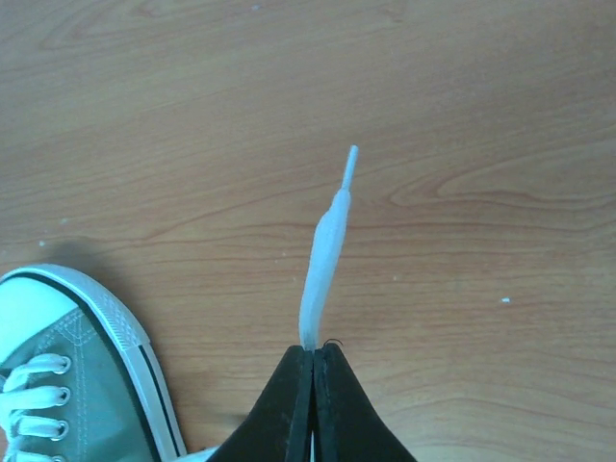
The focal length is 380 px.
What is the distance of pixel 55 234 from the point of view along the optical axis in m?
0.280

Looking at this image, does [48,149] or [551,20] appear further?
[48,149]

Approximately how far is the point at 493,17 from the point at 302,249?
182 mm

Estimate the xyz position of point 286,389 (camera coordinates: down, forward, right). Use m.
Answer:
(0.028, 0.067, -0.004)

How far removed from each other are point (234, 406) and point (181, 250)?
0.340 feet

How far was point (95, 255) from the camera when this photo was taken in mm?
267

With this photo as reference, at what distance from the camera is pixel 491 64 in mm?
221

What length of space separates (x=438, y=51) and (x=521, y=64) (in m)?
0.048

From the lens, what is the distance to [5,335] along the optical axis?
8.96 inches

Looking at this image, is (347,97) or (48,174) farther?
(48,174)

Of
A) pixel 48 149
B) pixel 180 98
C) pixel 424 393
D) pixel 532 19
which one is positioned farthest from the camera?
pixel 48 149

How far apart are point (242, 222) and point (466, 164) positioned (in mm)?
140

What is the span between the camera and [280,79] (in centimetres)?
25.5

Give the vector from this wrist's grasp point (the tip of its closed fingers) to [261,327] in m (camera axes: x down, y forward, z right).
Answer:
(0.025, 0.132, -0.029)

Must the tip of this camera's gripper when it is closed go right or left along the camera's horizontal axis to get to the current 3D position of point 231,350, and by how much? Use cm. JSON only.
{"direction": "left", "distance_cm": 4.8}

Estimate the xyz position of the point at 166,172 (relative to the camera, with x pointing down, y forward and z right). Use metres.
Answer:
(-0.040, 0.265, -0.100)

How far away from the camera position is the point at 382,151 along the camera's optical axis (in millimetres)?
228

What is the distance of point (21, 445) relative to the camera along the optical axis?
0.625 feet

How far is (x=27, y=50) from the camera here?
325mm

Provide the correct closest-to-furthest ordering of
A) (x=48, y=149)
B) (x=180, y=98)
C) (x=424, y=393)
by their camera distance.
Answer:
(x=424, y=393) < (x=180, y=98) < (x=48, y=149)

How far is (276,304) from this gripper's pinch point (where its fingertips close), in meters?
0.134

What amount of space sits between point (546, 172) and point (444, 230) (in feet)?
0.204

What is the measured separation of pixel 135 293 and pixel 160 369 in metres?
0.054

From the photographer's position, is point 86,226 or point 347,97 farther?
point 86,226

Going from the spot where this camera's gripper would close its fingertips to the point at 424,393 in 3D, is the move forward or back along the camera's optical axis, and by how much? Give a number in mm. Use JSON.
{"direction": "forward", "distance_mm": 103}

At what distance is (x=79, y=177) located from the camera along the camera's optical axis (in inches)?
11.19

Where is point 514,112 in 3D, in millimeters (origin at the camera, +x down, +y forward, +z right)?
(-67, 213, 117)
